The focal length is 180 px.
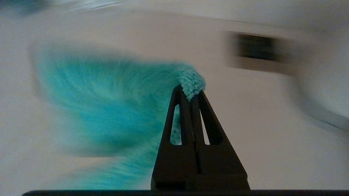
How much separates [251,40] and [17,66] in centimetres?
53.8

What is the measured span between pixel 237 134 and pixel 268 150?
6.0 cm

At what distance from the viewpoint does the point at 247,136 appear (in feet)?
1.09

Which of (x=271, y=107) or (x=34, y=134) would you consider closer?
(x=34, y=134)

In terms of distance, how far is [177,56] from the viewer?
421mm

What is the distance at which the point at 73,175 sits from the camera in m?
0.25

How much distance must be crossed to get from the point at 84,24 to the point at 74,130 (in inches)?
11.36

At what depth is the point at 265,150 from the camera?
320 mm

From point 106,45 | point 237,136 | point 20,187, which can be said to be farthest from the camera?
point 106,45

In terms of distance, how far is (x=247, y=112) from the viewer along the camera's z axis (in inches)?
14.24

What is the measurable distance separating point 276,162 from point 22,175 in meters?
0.40

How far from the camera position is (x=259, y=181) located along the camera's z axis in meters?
0.29

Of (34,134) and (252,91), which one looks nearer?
(34,134)

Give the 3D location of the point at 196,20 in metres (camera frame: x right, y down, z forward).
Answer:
(0.059, -0.214, 0.478)

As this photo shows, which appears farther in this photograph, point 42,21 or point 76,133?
point 42,21

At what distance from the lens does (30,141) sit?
27.4 centimetres

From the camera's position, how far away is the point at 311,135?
0.33 metres

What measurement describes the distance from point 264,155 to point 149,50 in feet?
1.08

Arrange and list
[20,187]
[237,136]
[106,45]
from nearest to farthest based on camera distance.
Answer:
1. [20,187]
2. [237,136]
3. [106,45]

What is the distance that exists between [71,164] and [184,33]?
1.238 ft

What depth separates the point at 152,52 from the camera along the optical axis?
1.370 feet

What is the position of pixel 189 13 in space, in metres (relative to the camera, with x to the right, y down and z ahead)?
(0.039, -0.238, 0.487)

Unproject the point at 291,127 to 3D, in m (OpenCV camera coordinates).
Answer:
(0.230, 0.058, 0.343)
